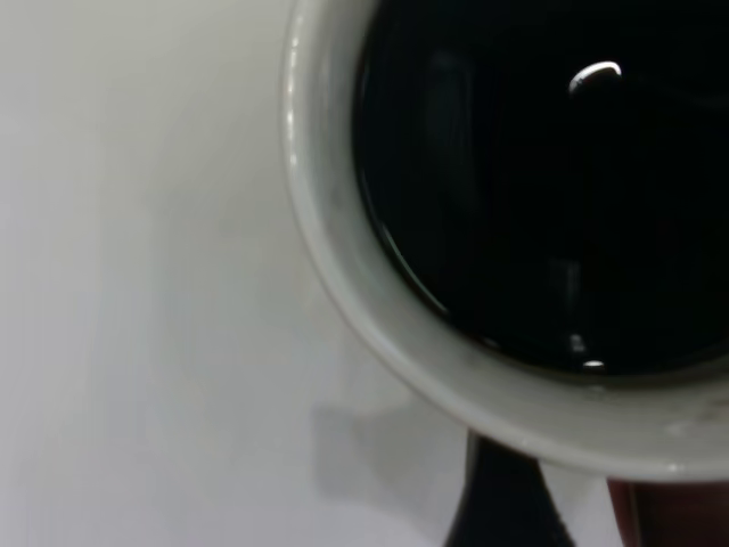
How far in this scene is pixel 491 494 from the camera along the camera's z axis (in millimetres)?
92

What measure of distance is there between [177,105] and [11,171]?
0.058 metres

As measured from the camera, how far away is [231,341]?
0.690ft

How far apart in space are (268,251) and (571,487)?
10.8cm

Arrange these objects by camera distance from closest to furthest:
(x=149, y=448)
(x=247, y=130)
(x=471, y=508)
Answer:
(x=471, y=508) < (x=247, y=130) < (x=149, y=448)

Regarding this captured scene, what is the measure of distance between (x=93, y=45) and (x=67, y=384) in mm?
105

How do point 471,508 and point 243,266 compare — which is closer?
point 471,508

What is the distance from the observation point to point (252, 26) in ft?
0.625

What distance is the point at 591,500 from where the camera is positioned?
0.639 ft

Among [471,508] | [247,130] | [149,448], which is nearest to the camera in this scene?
[471,508]

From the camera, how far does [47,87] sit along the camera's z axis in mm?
207

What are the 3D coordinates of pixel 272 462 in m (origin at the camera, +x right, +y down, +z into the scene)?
(-0.030, 0.055, 0.214)

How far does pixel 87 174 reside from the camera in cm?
20.9

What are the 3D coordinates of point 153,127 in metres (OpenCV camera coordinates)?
(-0.063, -0.045, 0.202)

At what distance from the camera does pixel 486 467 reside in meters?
0.098

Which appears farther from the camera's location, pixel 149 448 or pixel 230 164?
pixel 149 448

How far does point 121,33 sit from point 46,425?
125 mm

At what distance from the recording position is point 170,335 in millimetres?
214

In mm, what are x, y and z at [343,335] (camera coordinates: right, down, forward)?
(-8, 16, 203)

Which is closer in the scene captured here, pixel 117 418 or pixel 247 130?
pixel 247 130

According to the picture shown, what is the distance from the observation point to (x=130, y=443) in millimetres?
224

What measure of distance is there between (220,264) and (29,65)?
0.081 meters
